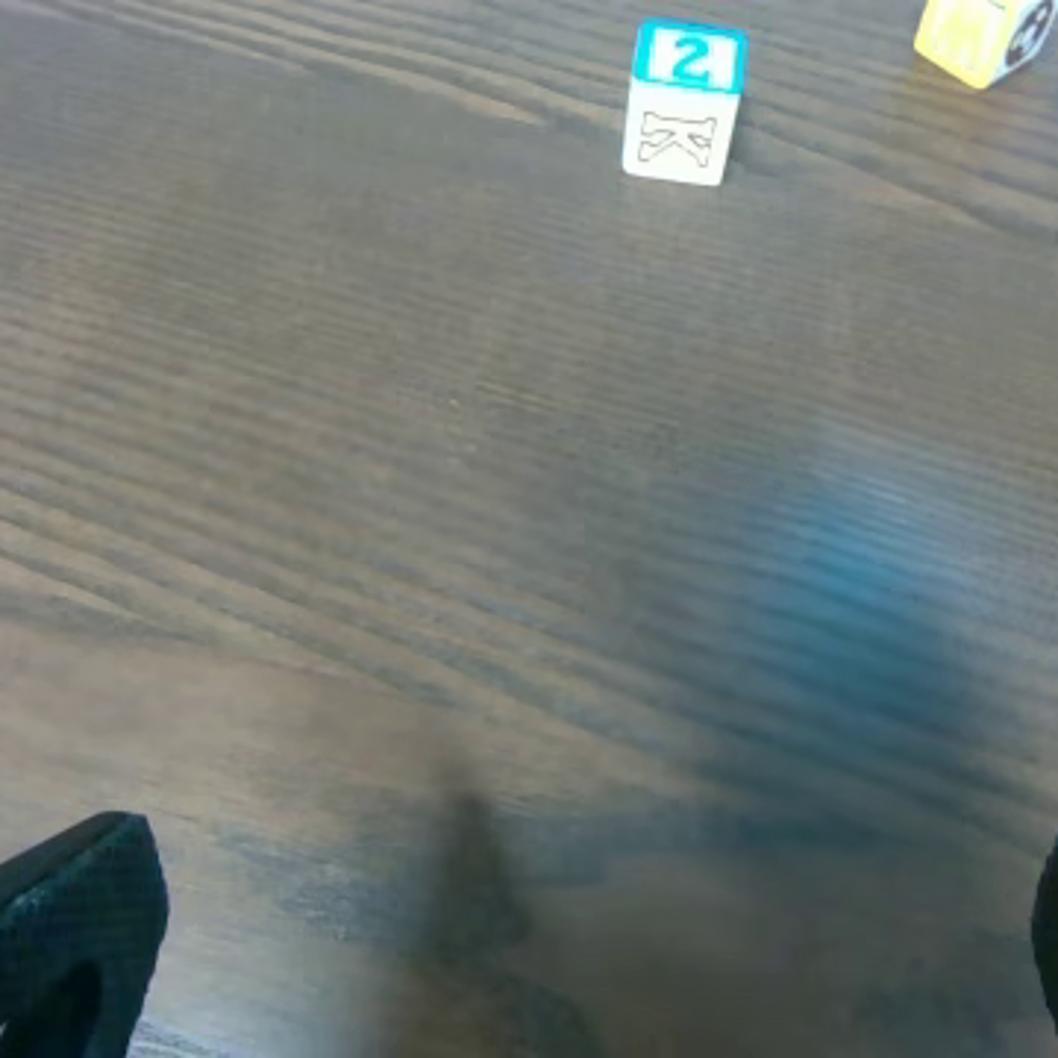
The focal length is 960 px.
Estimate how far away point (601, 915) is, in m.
0.175
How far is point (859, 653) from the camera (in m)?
0.205
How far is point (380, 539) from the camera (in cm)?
21.2
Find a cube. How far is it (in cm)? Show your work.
Position in the image: (968, 48)
Endpoints: (915, 45), (1041, 45)
Size in pixels = 1041 - 915 = 126 px
Actual size ~ 4.0 cm
Depth = focal length * actual size / size in pixels = 960 * 4.0 / 126 = 30.5 cm
